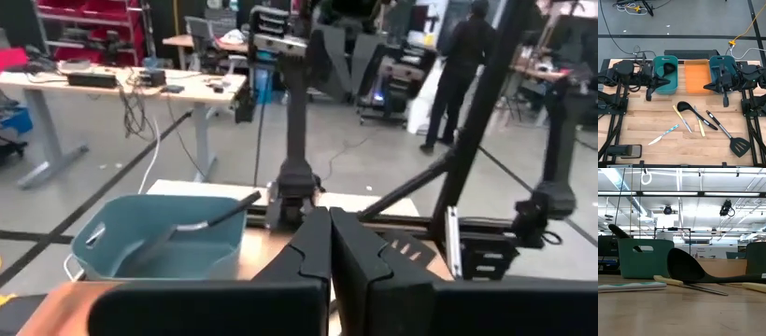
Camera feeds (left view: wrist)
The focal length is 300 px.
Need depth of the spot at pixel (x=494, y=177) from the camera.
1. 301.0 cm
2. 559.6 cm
1
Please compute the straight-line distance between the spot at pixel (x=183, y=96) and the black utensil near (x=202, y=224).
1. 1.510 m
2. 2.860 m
1
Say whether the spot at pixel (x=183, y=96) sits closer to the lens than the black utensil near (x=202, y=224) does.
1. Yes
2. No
2
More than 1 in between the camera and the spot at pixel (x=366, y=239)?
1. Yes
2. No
1
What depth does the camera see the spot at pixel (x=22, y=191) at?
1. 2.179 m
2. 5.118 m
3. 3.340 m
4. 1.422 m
1
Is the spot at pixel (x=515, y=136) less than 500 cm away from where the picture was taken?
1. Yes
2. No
1
